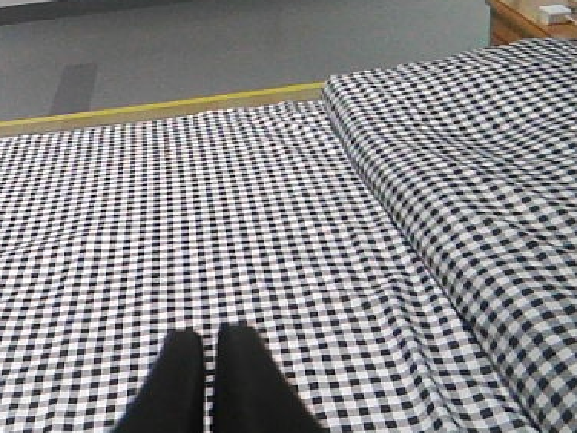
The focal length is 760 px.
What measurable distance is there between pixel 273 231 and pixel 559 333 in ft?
1.433

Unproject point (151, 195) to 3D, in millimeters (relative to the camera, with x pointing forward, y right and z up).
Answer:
(1212, -222, 33)

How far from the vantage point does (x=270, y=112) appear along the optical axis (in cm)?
154.7

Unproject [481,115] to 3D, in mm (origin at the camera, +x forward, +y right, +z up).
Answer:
(1183, 289, 153)

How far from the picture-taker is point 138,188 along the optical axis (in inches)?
48.96

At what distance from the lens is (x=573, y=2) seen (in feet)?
5.913

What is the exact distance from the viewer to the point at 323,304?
902 millimetres

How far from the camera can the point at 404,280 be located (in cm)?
94.4

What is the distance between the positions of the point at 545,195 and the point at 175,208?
52.1 centimetres

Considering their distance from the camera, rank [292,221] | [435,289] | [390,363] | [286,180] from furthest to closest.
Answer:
[286,180] → [292,221] → [435,289] → [390,363]

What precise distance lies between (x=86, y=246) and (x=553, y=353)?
0.633 metres

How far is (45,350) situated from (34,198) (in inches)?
17.95

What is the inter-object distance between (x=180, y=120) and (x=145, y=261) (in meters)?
0.560

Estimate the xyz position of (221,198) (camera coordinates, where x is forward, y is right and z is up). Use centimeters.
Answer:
(117.5, -10.3, 2.7)

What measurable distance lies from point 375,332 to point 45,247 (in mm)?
510

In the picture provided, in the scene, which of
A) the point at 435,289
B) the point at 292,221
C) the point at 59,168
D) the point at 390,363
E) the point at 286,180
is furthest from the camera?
the point at 59,168

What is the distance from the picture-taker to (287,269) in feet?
3.101

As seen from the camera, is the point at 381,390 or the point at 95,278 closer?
the point at 381,390

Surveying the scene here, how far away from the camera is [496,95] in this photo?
121.4cm

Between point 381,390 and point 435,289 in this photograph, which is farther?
point 435,289

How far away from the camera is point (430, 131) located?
1218 mm

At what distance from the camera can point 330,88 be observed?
1.477m

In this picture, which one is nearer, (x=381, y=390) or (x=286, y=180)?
(x=381, y=390)
